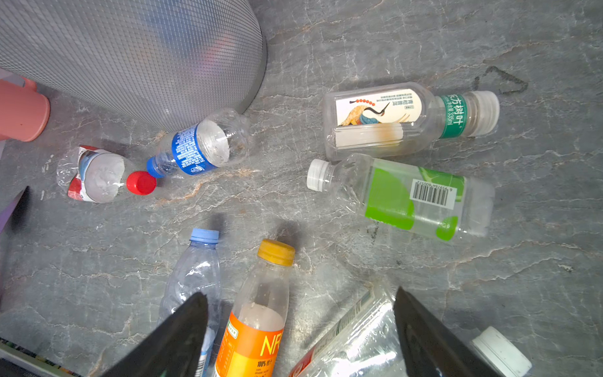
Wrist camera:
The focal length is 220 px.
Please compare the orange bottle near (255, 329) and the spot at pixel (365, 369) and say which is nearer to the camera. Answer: the spot at pixel (365, 369)
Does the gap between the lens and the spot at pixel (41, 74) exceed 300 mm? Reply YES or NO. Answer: NO
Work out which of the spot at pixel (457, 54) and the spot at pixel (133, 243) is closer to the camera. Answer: the spot at pixel (457, 54)
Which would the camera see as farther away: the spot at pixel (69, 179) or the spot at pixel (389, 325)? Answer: the spot at pixel (69, 179)
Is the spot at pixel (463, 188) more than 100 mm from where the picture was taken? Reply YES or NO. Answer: YES
